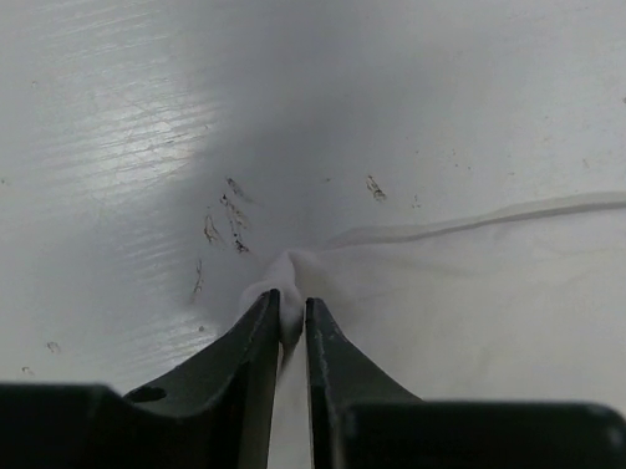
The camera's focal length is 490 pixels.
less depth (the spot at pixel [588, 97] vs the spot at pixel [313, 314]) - The spot at pixel [313, 314].
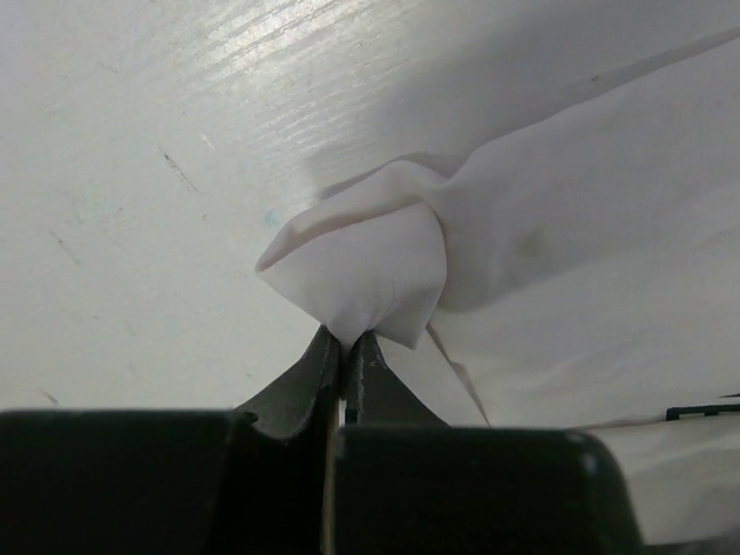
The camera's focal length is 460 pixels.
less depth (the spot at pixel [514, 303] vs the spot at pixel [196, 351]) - The spot at pixel [514, 303].
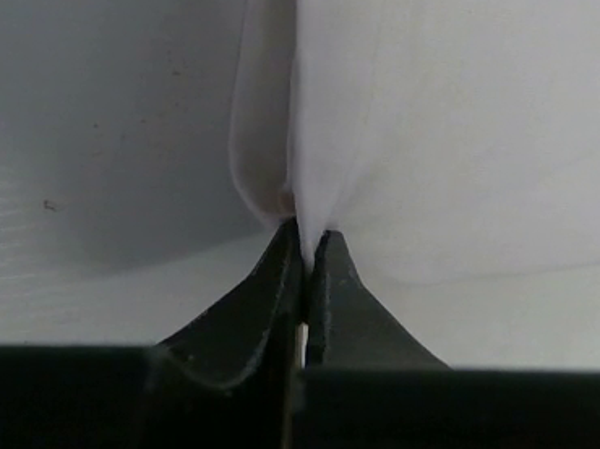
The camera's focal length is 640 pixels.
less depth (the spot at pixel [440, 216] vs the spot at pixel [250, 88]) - The spot at pixel [250, 88].
